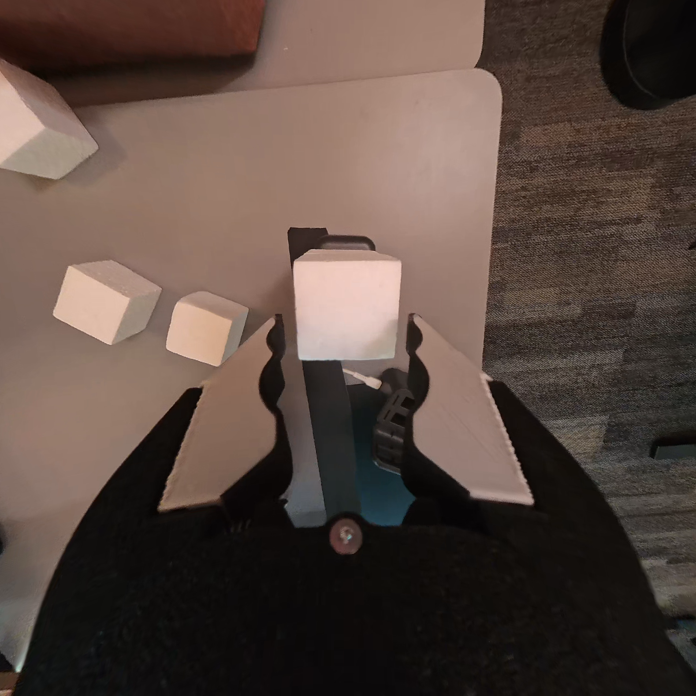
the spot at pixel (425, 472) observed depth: 7 cm
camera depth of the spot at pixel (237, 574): 5 cm
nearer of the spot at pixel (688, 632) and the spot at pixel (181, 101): the spot at pixel (181, 101)
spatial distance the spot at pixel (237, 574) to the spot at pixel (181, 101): 32 cm
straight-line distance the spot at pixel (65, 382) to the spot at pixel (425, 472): 41 cm
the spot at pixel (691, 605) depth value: 172 cm
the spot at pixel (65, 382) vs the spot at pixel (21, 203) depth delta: 6 cm
